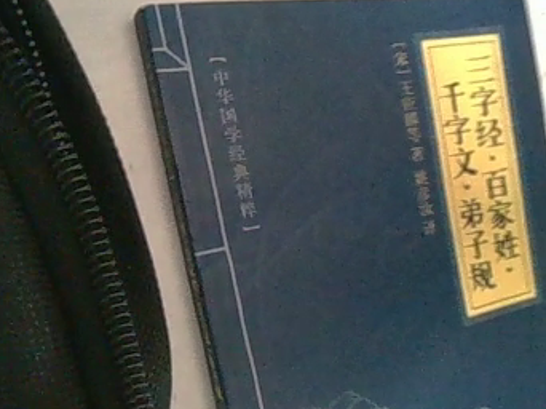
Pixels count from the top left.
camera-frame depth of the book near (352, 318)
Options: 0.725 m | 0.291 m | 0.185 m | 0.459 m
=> 0.185 m
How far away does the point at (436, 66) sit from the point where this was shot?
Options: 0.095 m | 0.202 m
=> 0.202 m
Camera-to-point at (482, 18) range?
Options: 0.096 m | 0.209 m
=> 0.209 m
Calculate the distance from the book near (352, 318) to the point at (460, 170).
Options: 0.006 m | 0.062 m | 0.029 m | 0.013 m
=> 0.062 m
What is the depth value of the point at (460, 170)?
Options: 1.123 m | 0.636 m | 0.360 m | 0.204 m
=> 0.204 m
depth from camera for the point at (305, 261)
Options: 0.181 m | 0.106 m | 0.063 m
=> 0.181 m
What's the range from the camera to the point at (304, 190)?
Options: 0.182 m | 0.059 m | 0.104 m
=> 0.182 m
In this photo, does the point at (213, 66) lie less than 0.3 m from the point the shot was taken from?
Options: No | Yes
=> Yes
